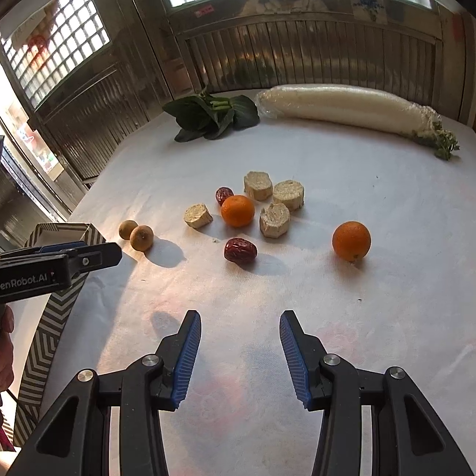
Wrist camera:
[request] How far is the red date near x=241, y=252 from me, looking through this camera? A rough figure will do.
[reply] 19 cm.
[request] How far is the dark leafy vegetable near x=205, y=114 from me, looking through this camera? A rough figure will do.
[reply] 35 cm.
[request] How far is the small orange near x=237, y=210 from me, looking through this camera? A rough figure will do.
[reply] 21 cm.
[request] Width across the red date near x=241, y=252, please. A rough figure will do.
[reply] 3 cm.
[request] Could you tell me whether the small orange near x=237, y=210 would fit into a gap 7 cm wide?
[reply] Yes.
